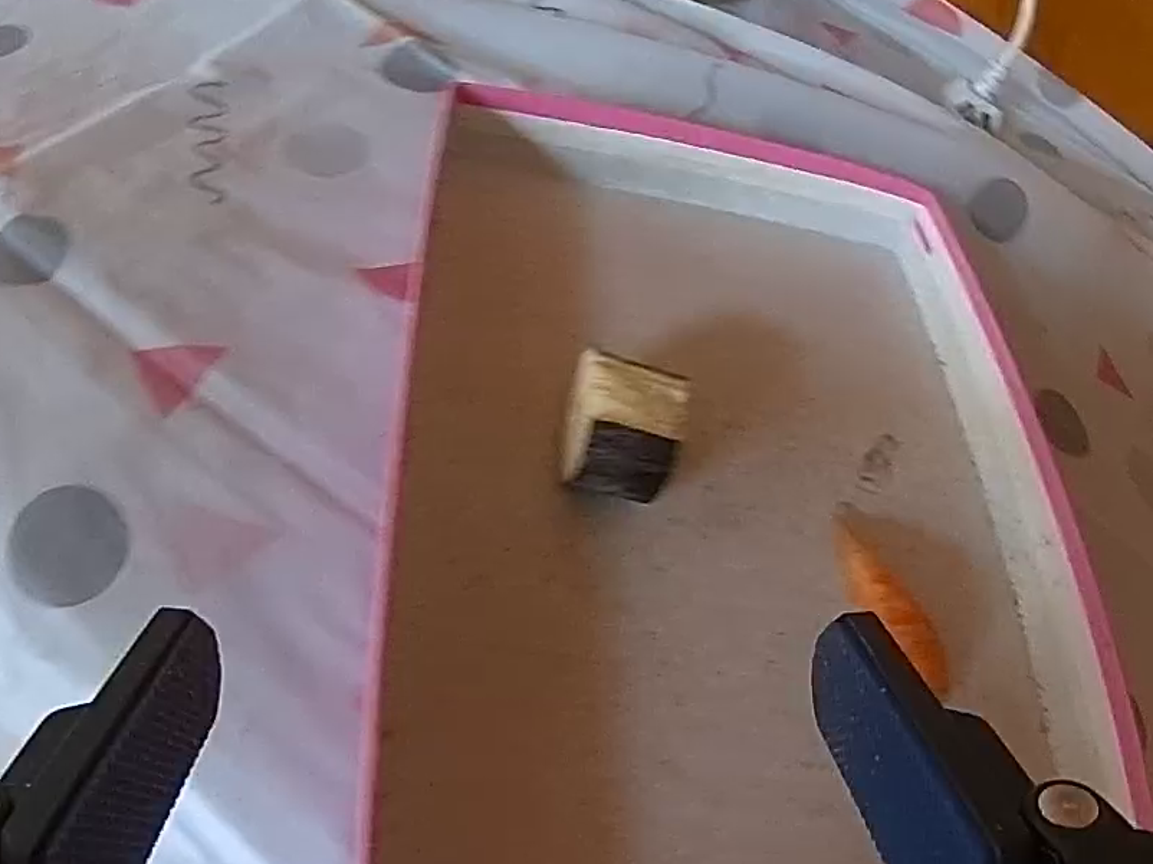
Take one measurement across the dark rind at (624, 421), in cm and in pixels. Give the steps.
True size ≈ 3.4 cm
Opposite edges: (605, 498), (639, 363)
Apparent size = √((639 - 605)² + (498 - 363)²) = 139 px
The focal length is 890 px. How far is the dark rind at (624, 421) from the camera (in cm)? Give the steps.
Depth = focal length × true size / apparent size = 890 × 3.4 / 139 = 21.8 cm
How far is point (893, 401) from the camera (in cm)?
27.2
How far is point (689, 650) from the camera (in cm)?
20.2
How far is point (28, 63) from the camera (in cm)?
30.1
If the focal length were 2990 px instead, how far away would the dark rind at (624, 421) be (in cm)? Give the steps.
Depth = focal length × true size / apparent size = 2990 × 3.4 / 139 = 73.1 cm
